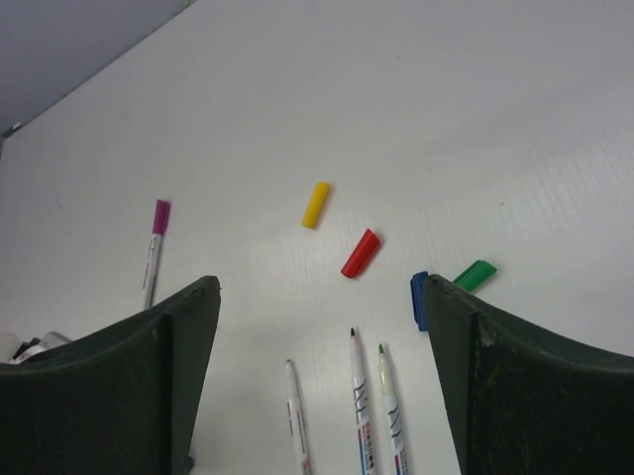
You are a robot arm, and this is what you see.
<question>Which direction, right or left from the camera's perspective, does the green cap @ (480, 269) travel if someone pushes it directly toward the red cap @ (369, 244)?</question>
<answer>Left</answer>
<question>If someone pokes the right side of the green cap @ (480, 269) from the camera's perspective, does it slide farther or closer with respect to the yellow cap @ (311, 217)?</question>
<answer>Closer</answer>
